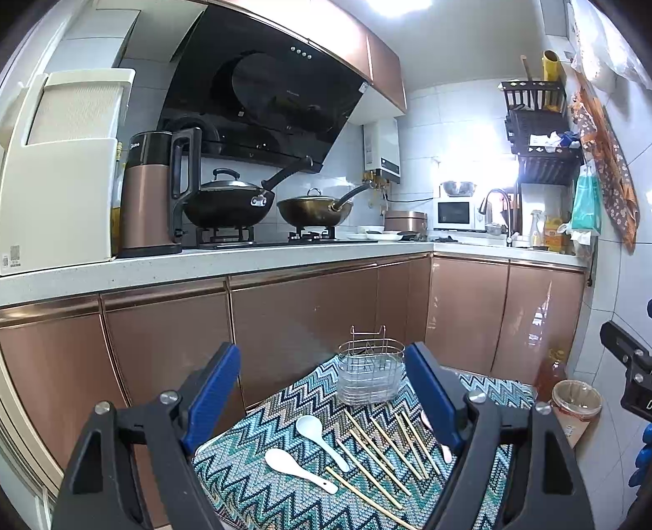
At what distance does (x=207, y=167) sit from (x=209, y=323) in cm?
77.4

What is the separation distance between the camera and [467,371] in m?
1.21

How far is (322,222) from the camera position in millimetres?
1021

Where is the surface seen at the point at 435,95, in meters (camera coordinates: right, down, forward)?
(0.927, -1.446, 1.668)

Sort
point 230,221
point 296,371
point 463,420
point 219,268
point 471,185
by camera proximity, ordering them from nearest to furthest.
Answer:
point 463,420, point 219,268, point 296,371, point 230,221, point 471,185

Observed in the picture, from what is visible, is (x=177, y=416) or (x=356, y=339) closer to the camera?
(x=177, y=416)

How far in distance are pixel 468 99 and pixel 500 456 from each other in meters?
2.22

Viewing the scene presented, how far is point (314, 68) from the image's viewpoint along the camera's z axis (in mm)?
842

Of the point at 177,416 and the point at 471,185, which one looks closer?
the point at 177,416

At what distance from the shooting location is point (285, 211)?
1.02m

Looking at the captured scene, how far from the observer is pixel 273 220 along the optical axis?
1243 mm

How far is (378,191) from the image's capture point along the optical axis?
1.92 m

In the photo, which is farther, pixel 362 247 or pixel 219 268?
pixel 362 247

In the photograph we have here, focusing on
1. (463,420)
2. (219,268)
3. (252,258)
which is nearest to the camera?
(463,420)

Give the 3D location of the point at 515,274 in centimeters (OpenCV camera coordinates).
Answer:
(95.5, 3.8, 102.4)

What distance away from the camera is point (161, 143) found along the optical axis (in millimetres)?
394

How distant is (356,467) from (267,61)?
3.861ft

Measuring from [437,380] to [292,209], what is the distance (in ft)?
3.14

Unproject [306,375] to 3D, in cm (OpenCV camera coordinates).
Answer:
(-5.6, 31.4, 67.6)

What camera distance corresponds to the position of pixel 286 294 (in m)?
0.60

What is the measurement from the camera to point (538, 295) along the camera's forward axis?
0.94 meters

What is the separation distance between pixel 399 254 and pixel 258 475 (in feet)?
2.98

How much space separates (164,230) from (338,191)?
1.29 meters
